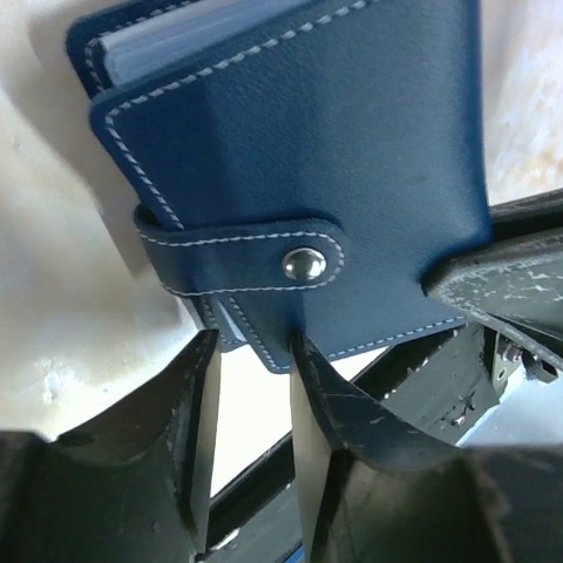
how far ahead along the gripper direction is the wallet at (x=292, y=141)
Around 6 mm
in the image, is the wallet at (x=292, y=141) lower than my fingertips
No
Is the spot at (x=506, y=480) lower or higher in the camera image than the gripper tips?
Lower
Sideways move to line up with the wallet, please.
Right by 8 mm
